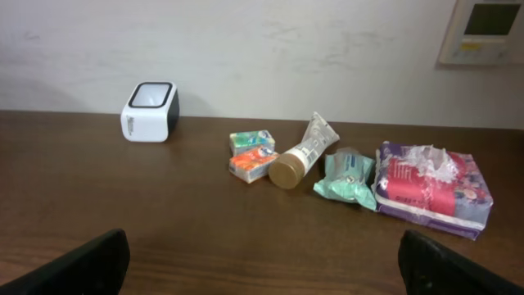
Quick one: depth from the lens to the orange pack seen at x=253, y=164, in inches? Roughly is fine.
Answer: 16 in
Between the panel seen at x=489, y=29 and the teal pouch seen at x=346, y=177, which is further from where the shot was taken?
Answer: the panel
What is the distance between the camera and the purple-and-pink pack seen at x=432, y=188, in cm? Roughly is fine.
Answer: 31 cm
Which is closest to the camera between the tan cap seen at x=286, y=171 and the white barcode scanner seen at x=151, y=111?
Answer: the tan cap
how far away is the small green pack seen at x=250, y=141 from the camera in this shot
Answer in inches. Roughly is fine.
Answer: 19 in
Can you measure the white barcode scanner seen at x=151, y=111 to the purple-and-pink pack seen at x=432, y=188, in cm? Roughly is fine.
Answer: 47 cm
